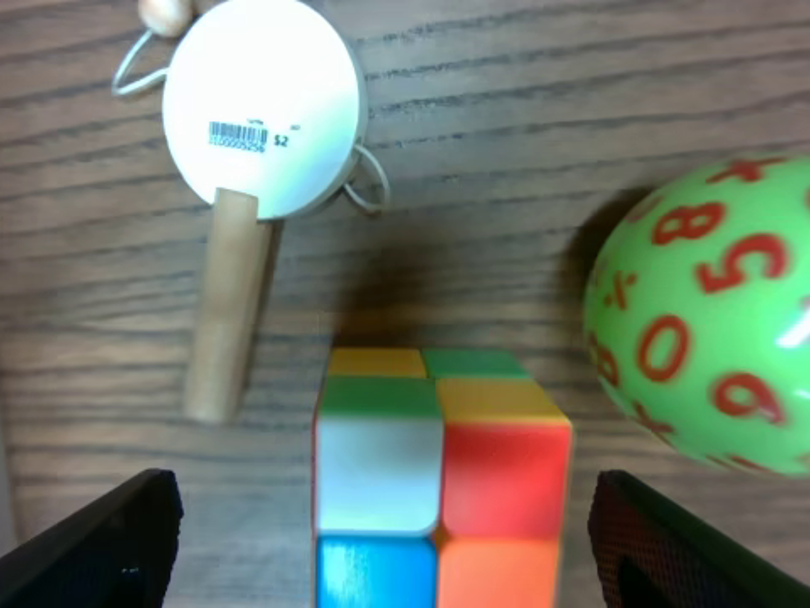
(1) If pixel rows were numbered from the bottom of the photo upward, which of the wooden handle or the colour cube at (x=442, y=433) would sit on a higher-numbered row? Format: JSON
Solution: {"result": "the wooden handle"}
(2) In the camera image, which way should you not move to go from the wooden handle toward the colour cube at (x=442, y=433), left or right? Format: JSON
Solution: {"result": "left"}
(3) Suppose the colour cube at (x=442, y=433) gets packed so it sits right over the wooden handle. In the photo, does the colour cube at (x=442, y=433) move right or left? Format: JSON
Solution: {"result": "left"}
(4) From the camera's spot, on which side of the green numbered ball should I tell someone to look for the round white wooden-handled drum, right or left? Format: JSON
Solution: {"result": "left"}
(5) After rotating the image 180 degrees, would the green numbered ball be shown lower than the colour cube at (x=442, y=433)? Format: JSON
Solution: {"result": "yes"}
(6) Sliding the round white wooden-handled drum straight sideways out of the frame, which way is the longer trip, left or right? Format: JSON
Solution: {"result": "right"}
